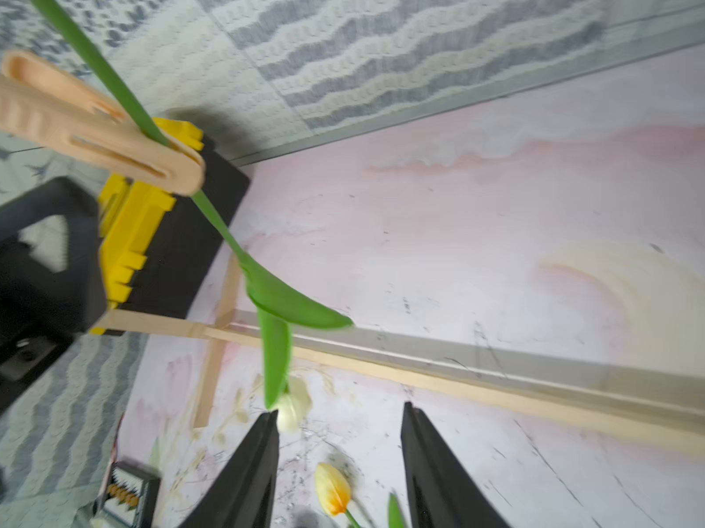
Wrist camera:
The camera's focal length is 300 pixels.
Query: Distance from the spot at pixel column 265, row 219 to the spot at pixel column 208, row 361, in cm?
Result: 24.7 cm
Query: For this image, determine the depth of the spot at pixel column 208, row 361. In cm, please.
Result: 47.4 cm
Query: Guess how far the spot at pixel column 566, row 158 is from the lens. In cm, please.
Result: 31.9 cm
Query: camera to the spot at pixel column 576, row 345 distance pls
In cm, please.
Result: 27.1 cm
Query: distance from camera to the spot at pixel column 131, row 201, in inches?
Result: 17.5 in
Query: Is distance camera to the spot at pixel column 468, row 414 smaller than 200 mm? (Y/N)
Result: N
